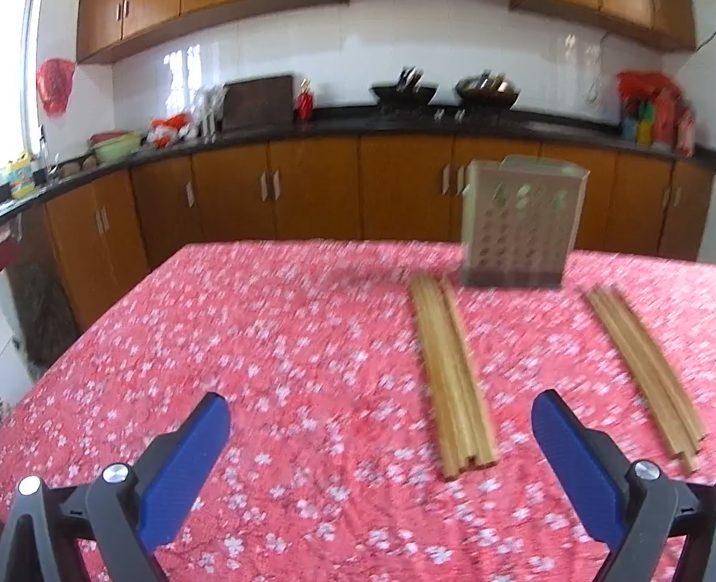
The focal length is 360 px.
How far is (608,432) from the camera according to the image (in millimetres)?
178

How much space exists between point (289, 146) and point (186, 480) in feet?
4.868

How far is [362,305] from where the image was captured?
0.338m

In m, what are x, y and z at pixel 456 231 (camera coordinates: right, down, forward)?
(0.424, -0.258, 1.511)

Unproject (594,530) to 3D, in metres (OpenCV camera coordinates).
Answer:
(0.054, 0.056, 0.057)

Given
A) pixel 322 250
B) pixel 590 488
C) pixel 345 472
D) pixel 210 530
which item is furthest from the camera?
pixel 322 250

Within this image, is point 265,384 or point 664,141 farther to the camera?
point 664,141

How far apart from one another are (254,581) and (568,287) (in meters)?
0.386

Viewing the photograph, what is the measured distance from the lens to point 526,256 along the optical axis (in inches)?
13.69

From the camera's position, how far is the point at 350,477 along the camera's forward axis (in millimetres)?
176

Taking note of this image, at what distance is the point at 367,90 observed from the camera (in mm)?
1750

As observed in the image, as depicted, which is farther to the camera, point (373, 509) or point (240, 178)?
point (240, 178)

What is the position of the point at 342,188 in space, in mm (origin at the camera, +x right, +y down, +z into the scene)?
(-65, -422, 1464)

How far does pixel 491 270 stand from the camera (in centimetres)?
35.8

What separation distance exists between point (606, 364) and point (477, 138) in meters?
1.302

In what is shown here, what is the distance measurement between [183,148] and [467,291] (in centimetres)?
155.2

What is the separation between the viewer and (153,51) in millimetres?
1673

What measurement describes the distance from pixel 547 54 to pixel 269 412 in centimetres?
222.0

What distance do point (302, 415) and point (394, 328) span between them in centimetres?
11.6

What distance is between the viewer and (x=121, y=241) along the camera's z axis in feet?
4.830

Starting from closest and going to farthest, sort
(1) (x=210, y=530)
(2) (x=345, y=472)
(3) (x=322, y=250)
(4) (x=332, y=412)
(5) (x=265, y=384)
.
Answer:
(1) (x=210, y=530) → (2) (x=345, y=472) → (4) (x=332, y=412) → (5) (x=265, y=384) → (3) (x=322, y=250)

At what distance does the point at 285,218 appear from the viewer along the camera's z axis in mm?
1547

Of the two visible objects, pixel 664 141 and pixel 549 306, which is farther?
pixel 664 141
